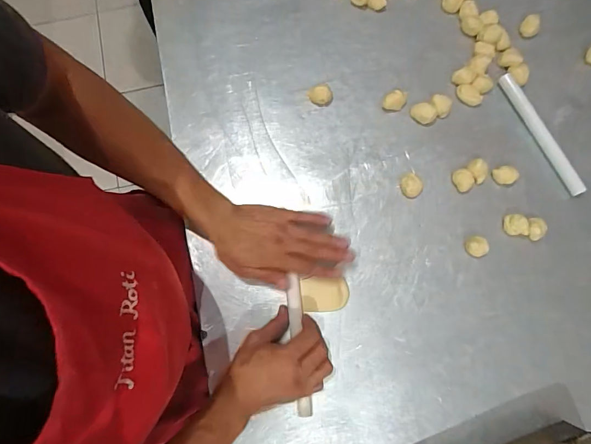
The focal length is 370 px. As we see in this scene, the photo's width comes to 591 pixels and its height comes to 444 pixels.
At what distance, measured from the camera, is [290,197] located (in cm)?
57.2

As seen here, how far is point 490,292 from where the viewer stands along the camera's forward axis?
521 mm

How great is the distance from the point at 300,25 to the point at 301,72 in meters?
0.09

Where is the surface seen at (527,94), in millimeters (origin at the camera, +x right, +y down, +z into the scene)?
(367, -201, 577)

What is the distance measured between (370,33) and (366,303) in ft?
1.45

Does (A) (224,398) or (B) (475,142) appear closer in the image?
(A) (224,398)

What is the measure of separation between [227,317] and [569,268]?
504mm

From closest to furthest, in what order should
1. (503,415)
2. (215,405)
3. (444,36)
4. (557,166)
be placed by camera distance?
1. (215,405)
2. (503,415)
3. (557,166)
4. (444,36)

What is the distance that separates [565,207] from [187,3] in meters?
0.69

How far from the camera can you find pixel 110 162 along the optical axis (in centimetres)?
42.8

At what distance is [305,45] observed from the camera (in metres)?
0.61

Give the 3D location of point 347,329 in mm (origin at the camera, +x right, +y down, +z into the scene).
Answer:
(76, 154, 528)

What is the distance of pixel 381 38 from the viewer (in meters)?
0.62

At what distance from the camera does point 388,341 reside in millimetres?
521

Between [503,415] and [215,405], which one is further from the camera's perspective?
[503,415]

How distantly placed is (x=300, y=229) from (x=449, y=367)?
281 millimetres

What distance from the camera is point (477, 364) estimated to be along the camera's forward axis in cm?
50.2

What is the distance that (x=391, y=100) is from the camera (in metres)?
0.58

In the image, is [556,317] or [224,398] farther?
[556,317]

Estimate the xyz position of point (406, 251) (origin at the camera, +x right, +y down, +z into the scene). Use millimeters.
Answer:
(166, 43, 547)

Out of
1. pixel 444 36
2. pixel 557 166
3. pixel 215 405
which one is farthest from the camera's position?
pixel 444 36

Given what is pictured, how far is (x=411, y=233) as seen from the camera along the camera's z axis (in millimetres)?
552

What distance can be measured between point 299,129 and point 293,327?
0.986 ft
